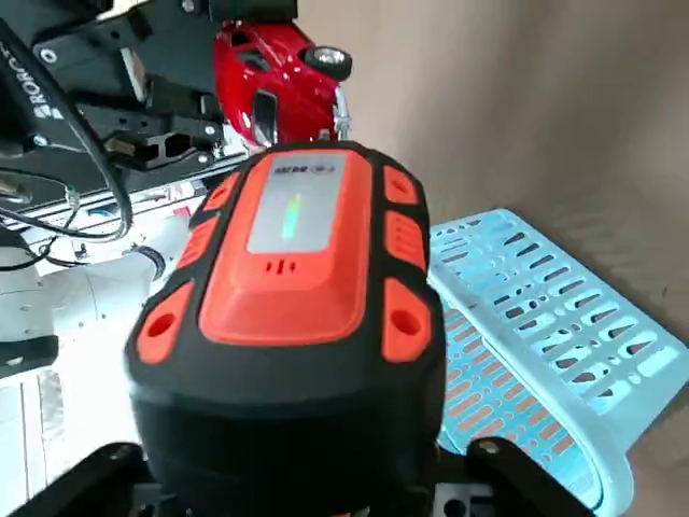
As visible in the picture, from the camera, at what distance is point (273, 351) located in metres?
0.073

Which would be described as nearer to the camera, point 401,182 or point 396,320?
point 396,320

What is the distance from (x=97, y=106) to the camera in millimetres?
187

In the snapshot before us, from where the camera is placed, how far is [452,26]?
47.6 centimetres

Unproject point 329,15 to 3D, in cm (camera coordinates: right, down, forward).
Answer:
(-2.6, -40.8, 68.9)

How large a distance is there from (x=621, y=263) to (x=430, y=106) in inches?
11.97

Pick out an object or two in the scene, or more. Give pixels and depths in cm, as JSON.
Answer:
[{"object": "barcode scanner", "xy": [297, 312], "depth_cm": 7.7}, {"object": "car", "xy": [276, 93], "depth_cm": 14.7}]

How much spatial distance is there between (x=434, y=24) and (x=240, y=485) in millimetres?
549

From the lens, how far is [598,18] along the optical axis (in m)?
0.344

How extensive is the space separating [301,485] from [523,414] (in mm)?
517

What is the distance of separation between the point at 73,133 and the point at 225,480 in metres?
0.169

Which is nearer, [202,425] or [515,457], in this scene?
[202,425]

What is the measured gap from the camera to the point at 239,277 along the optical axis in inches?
3.26

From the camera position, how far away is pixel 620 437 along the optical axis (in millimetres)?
303

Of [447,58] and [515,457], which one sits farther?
[447,58]

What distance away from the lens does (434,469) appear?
93mm

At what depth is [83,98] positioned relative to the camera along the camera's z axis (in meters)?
0.184

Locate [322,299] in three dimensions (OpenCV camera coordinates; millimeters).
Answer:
(-4, 7, 79)
